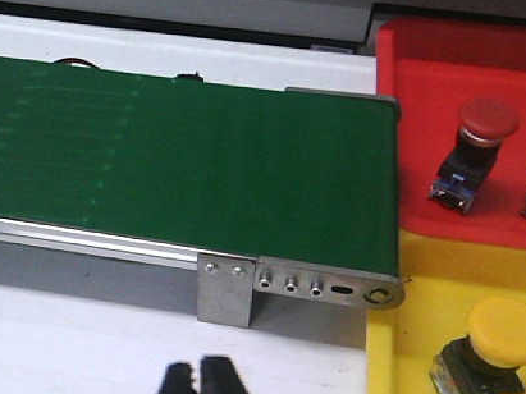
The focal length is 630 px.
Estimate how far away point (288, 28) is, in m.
0.585
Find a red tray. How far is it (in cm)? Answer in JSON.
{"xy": [437, 63], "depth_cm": 56.6}
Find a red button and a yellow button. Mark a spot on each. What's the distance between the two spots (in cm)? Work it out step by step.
Red button: at (488, 118), depth ~ 40.4 cm
Yellow button: at (508, 334), depth ~ 30.4 cm
Difference across the image ~ 12.7 cm
Depth difference = 40.4 - 30.4 = 10.0 cm
Total distance = sqrt(difference across the image**2 + depth difference**2) = sqrt(12.7**2 + 10.0**2) = 16.2 cm
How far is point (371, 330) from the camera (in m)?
0.363
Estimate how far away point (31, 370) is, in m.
0.382
